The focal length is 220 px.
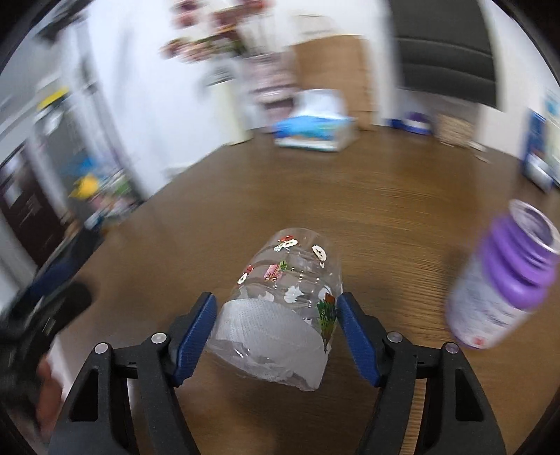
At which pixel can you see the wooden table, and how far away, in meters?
(385, 224), 0.216 meters

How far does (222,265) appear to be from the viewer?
223mm

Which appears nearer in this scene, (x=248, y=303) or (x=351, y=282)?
(x=248, y=303)

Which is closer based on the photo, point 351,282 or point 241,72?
point 351,282

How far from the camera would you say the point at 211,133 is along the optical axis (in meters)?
0.835

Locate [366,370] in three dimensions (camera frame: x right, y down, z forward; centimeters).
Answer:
(3.5, 5.2, 6.7)

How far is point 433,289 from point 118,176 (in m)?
1.916

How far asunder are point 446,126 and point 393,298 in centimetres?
46.7

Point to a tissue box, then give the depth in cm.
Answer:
(315, 128), 37.2 cm

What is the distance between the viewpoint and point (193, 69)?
619mm

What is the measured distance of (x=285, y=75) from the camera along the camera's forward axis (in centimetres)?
46.0

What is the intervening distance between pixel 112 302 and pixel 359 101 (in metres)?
0.640

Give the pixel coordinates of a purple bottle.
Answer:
[504,287]

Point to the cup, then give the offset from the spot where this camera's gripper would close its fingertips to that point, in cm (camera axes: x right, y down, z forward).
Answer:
(292,301), offset (0.6, -0.7, -3.1)

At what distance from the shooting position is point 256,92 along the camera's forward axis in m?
0.493

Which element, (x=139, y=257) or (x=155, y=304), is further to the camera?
(x=139, y=257)

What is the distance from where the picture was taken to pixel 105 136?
1298 millimetres

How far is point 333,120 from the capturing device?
1.209ft

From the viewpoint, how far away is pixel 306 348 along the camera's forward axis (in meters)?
0.086

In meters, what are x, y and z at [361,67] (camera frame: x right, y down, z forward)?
(0.208, -0.423, 0.376)

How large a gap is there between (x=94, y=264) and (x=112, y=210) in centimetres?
172.3
